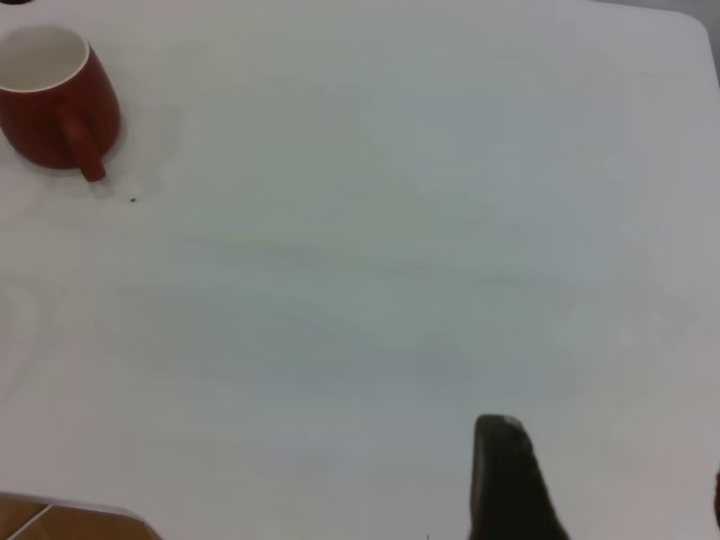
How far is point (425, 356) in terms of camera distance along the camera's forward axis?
0.493m

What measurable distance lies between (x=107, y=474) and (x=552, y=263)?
355 mm

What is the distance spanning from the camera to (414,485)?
0.447 metres

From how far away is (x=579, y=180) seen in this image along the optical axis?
0.576 metres

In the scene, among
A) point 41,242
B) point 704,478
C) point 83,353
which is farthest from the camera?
point 41,242

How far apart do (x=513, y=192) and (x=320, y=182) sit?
0.161m

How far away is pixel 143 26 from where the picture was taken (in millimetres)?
657

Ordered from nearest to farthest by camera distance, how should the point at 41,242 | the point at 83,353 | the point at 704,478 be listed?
1. the point at 704,478
2. the point at 83,353
3. the point at 41,242

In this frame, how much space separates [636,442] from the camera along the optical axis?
46.4 cm

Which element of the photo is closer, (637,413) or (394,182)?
(637,413)

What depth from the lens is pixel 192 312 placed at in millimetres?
507

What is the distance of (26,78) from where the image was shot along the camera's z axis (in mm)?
535

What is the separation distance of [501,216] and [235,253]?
0.215m

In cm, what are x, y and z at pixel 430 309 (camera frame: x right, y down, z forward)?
(5.7, 2.6, 51.2)

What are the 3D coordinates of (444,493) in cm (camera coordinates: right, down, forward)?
(5.9, 14.1, 44.5)

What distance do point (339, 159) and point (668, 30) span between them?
35.8 centimetres

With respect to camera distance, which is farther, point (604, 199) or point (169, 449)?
point (604, 199)

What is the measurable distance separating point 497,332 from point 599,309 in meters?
0.080

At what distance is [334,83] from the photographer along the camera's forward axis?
627mm

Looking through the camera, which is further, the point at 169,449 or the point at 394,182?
the point at 394,182

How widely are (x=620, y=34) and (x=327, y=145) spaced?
31.4 centimetres

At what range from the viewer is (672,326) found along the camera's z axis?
509 mm

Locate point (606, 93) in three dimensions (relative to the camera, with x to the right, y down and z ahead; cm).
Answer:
(23.0, -16.5, 62.6)
